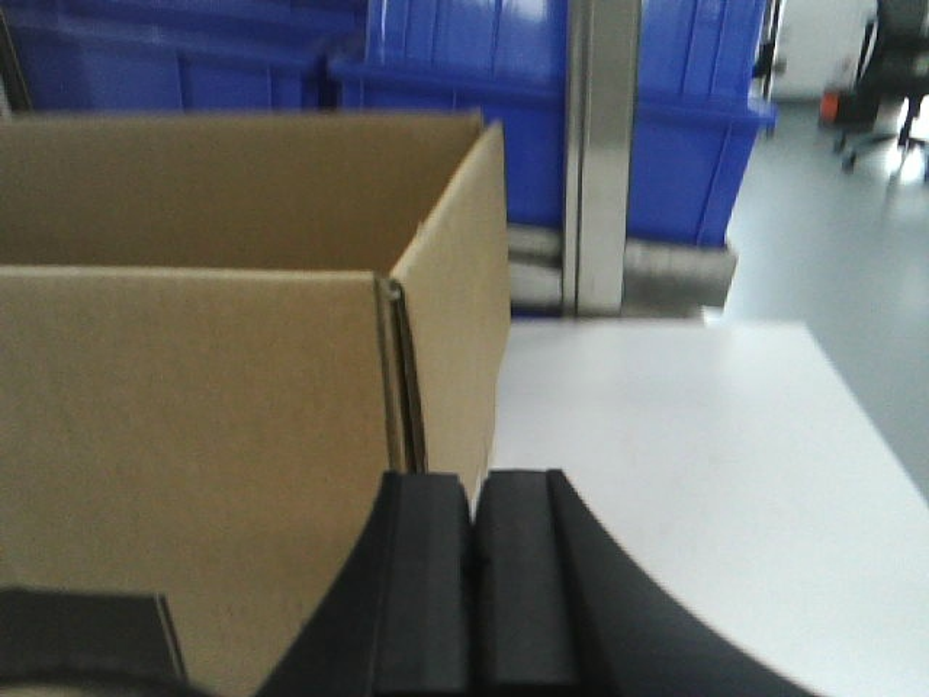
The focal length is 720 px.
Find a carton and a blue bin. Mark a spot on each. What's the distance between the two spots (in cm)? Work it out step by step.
Carton: pixel (256, 305), depth ~ 23.2 cm
Blue bin: pixel (691, 144), depth ~ 79.5 cm
Offset in the image plane ~ 37.1 cm
Depth offset = 79.5 - 23.2 = 56.3 cm
Distance = sqrt(offset in the image plane**2 + depth offset**2) = sqrt(37.1**2 + 56.3**2) = 67.4 cm
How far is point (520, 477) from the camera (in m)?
0.106
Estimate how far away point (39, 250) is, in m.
0.542
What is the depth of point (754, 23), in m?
0.743
